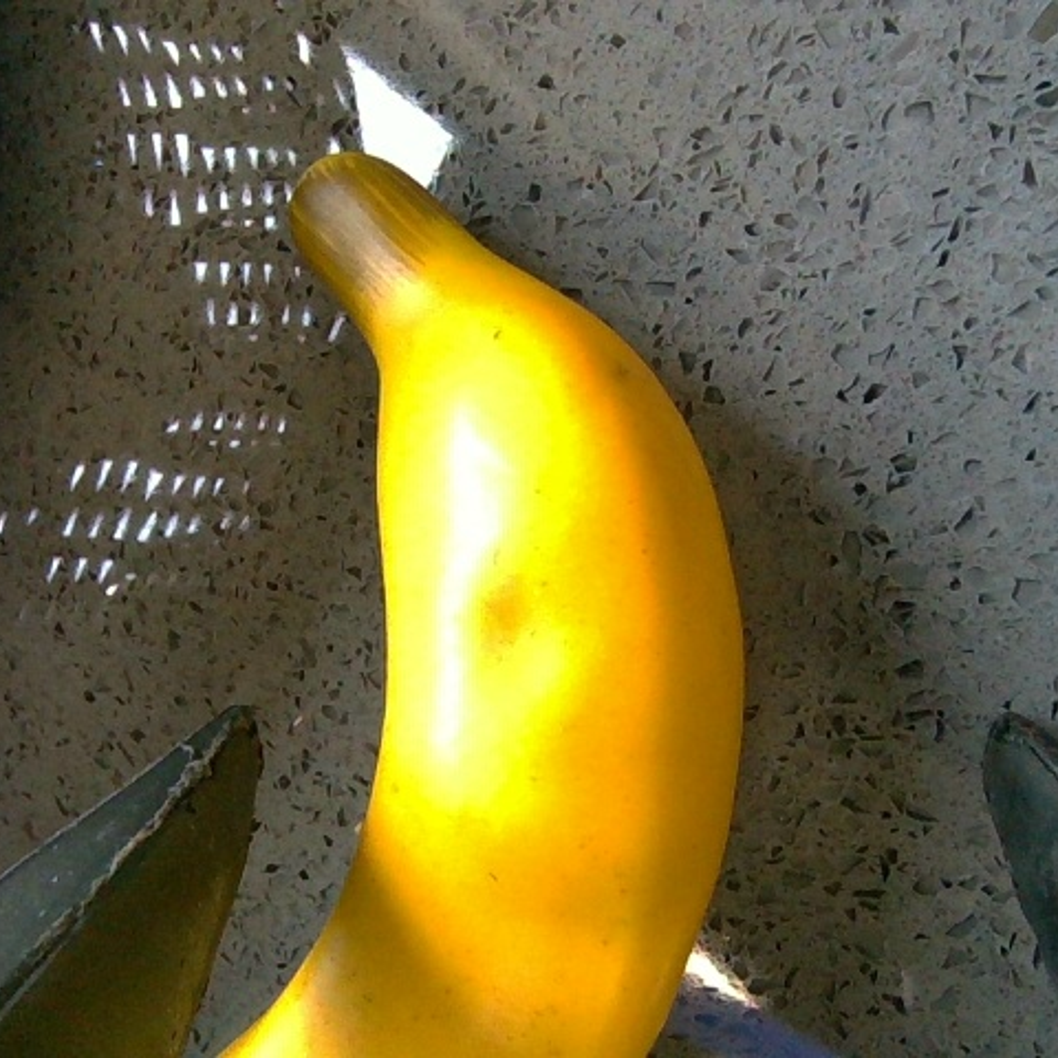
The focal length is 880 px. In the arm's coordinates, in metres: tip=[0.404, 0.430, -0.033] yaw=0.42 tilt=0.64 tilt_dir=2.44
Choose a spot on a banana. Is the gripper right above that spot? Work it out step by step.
Banana: at (523, 902)
Spot straight below the gripper: (620, 736)
Gap right in the image ≈ -0.004 m
Gap up in the image ≈ -0.012 m
Image right, in the arm's axes = (cos(yaw), sin(yaw)) = (cos(0.42), sin(0.42)) = (0.913, 0.408)
Image up, in the arm's axes = (-sin(yaw), cos(yaw)) = (-0.408, 0.913)
Move = gap right × image right + gap up × image up = -0.004 × (0.913, 0.408) + (-0.012) × (-0.408, 0.913) = (0.001, -0.013) m
New position = tip + move = (0.404, 0.430) + (0.001, -0.013) = (0.405, 0.417) m
Length of the move = √(0.001² + (-0.013)²) = 0.013 m
Lined up (within 0.02 m)? 0.013 < 0.02, so yes
